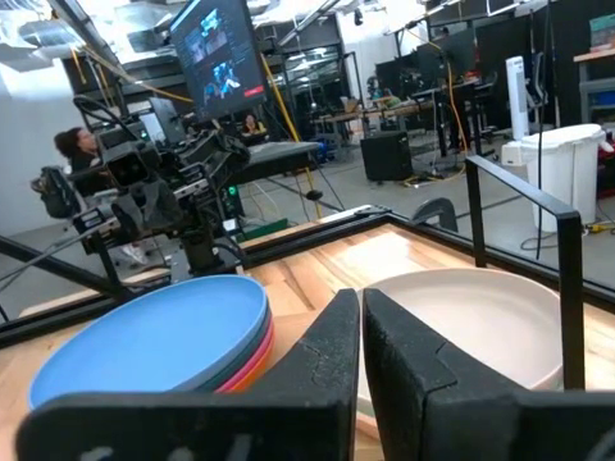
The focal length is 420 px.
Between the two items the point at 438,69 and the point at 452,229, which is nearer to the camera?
the point at 452,229

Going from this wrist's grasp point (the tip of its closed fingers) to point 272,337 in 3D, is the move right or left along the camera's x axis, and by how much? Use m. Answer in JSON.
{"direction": "left", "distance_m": 0.045}

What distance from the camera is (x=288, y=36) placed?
466.3 cm

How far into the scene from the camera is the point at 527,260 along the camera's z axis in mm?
506

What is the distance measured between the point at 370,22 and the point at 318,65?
0.787m

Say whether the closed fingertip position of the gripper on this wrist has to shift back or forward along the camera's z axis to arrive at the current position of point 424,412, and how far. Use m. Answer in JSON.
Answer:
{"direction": "back", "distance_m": 0.048}

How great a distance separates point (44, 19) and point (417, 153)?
162.56 inches

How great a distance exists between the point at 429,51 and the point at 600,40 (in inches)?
57.24

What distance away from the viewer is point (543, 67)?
400.3 cm

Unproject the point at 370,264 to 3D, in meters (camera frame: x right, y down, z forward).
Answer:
(0.099, 0.053, 0.641)

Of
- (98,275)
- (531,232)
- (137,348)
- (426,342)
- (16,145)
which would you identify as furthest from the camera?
(16,145)

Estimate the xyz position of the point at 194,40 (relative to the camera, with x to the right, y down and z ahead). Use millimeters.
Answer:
(-363, -611, 1347)

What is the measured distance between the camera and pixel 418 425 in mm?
63

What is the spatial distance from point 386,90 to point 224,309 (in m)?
4.549

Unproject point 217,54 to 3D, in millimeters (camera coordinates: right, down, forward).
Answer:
(-267, -523, 1243)

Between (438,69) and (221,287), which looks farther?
(438,69)

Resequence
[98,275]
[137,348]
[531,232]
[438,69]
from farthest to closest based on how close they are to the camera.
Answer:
[438,69] → [531,232] → [98,275] → [137,348]

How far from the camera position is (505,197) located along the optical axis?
3118 millimetres

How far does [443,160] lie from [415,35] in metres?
1.354

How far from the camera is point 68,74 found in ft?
15.185

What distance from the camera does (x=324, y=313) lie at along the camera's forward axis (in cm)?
8.8

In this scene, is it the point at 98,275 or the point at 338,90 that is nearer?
the point at 98,275

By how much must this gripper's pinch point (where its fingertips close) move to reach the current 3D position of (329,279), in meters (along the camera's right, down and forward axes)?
(0.019, 0.055, 0.513)

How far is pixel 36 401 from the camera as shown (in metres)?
0.306

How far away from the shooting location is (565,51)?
3.806 meters

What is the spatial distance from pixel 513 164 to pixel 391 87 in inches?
65.77

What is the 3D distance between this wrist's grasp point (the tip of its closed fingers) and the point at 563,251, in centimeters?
15.2
